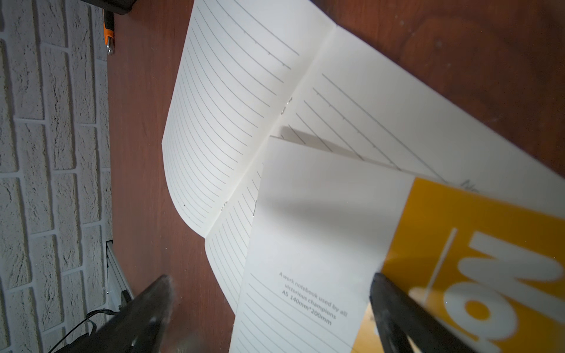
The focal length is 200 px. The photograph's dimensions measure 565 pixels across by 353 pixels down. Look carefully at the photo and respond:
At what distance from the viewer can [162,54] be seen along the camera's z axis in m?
0.247

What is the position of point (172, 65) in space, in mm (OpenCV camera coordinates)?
(-117, -116, 229)

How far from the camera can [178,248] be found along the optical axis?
0.813 feet

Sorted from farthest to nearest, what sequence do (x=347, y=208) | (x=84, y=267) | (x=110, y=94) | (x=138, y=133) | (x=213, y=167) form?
(x=84, y=267) > (x=110, y=94) > (x=138, y=133) > (x=213, y=167) > (x=347, y=208)

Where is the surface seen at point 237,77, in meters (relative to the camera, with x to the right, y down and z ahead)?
(-0.025, -0.062, 0.139)

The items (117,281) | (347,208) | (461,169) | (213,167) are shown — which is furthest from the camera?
(117,281)

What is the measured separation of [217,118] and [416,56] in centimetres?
13.0

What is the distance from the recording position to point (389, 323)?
0.273 ft

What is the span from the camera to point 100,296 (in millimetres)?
602

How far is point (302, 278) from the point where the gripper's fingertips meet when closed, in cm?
3.6

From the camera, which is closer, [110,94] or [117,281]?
[110,94]

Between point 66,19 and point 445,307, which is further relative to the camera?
point 66,19

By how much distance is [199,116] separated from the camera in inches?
6.90

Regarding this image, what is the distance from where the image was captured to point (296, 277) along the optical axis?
12.7cm

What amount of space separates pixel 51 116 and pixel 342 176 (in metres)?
0.670

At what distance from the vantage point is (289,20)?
0.111 m

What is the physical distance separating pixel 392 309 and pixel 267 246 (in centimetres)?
8.0

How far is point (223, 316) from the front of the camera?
18.9 cm

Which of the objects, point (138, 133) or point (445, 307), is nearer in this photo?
point (445, 307)

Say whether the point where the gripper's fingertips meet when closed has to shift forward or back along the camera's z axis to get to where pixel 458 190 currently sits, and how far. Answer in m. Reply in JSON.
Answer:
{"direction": "back", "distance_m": 0.020}

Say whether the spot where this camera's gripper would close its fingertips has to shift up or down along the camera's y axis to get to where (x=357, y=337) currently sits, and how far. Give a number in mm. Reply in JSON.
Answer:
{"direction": "down", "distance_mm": 31}

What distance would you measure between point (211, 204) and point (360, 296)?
133 millimetres

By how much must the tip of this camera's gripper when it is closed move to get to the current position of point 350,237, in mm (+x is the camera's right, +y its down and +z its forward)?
(40, -19, 8)

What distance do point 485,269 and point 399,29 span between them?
94 mm

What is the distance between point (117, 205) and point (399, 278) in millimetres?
565

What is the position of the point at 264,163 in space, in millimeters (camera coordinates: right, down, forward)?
(-6, -6, 137)

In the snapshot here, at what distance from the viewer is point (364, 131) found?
96 mm
